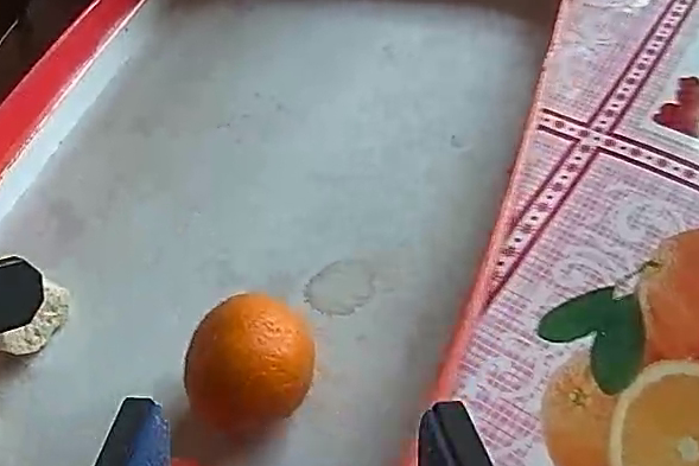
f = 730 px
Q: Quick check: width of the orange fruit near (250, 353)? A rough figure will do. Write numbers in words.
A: Three centimetres
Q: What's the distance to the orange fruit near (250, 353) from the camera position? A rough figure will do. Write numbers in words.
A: Seventeen centimetres
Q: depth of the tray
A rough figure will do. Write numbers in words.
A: Twenty-seven centimetres
